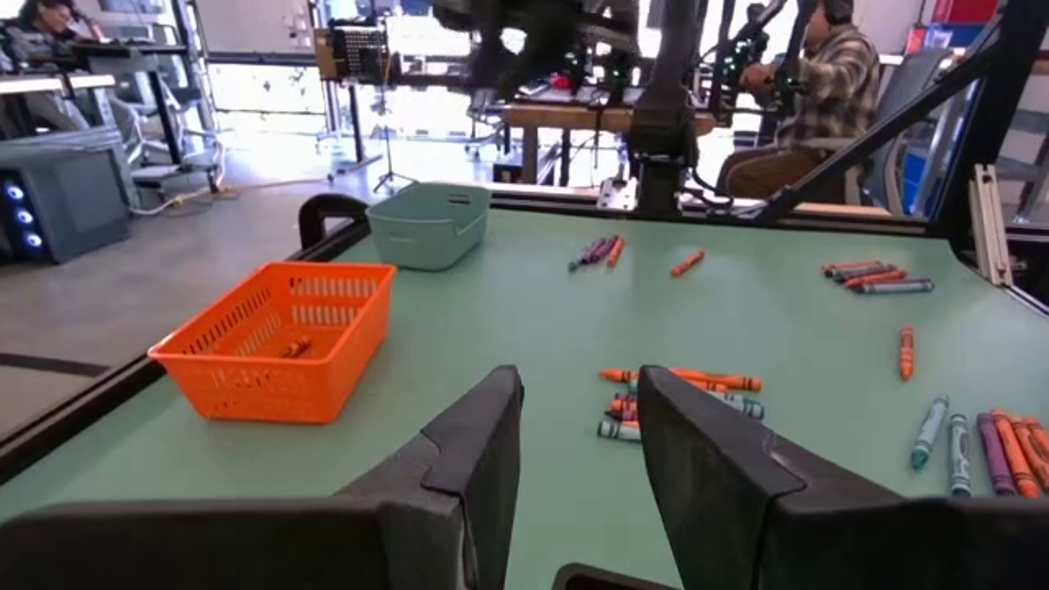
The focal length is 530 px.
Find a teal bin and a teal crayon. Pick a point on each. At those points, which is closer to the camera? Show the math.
Teal bin: at (428, 245), depth ≈ 58.0 cm
Teal crayon: at (930, 426), depth ≈ 35.3 cm
Comparison: 35.3 < 58.0
Closer: teal crayon
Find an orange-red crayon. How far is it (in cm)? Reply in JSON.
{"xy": [1010, 444], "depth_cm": 33.4}
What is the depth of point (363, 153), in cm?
390.4
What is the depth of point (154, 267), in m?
2.65
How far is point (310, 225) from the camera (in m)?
0.70
